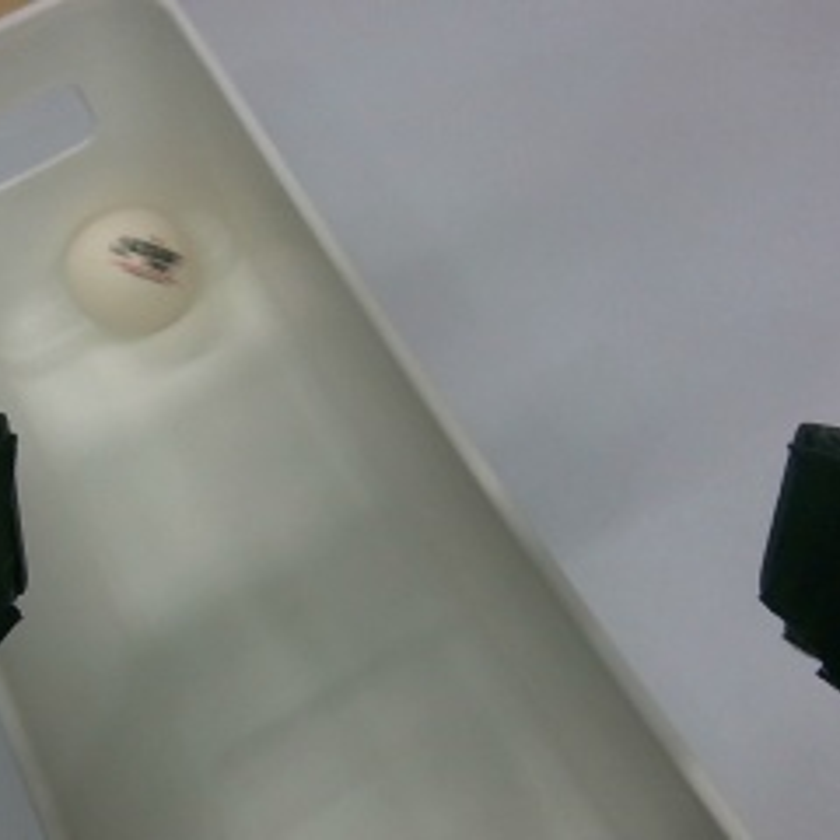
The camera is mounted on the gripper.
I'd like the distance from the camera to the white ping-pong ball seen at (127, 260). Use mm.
roughly 225 mm

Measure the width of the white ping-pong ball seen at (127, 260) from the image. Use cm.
roughly 3.7 cm

